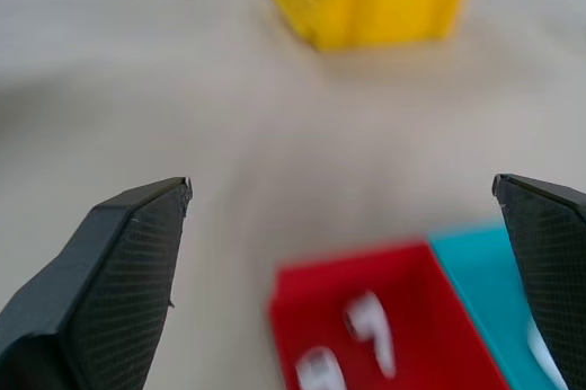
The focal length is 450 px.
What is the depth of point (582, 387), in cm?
7.1
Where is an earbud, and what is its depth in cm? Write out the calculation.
Location: (367, 322)
Edges: (357, 300), (394, 375)
Size in the image = sqrt((394 - 357)**2 + (375 - 300)**2) = 84 px
Physical size ~ 3.6 cm
Depth = focal length * physical size / size in the image = 450 * 3.6 / 84 = 19.3 cm
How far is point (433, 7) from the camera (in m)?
0.407
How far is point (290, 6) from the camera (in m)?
0.386
